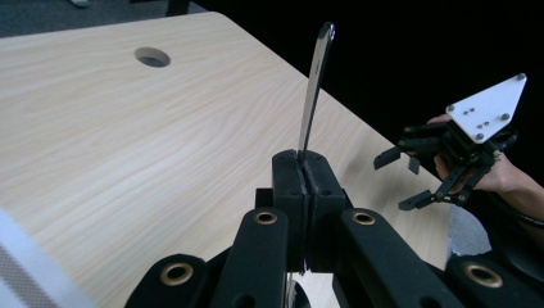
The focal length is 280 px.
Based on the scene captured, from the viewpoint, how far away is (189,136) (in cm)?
34.2

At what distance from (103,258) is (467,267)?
0.25m

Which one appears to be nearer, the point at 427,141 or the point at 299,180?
the point at 299,180

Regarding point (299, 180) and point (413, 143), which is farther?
point (413, 143)

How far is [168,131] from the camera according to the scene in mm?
333

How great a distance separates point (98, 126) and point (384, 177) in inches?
16.19

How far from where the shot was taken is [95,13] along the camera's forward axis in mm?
1520

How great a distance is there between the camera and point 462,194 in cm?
31.9

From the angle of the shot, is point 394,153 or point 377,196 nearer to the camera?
point 394,153

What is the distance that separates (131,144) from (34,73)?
136 mm

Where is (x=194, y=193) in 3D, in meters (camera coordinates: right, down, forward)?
(-0.082, 0.041, 0.295)

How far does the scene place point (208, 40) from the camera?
1.659 ft

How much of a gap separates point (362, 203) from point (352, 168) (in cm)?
6.3

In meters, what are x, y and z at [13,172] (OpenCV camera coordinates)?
(-0.220, 0.016, 0.235)

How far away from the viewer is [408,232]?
15.62 inches

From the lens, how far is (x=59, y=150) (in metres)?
0.26

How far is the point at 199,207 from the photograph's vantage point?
11.29 inches

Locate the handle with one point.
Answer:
(313, 90)
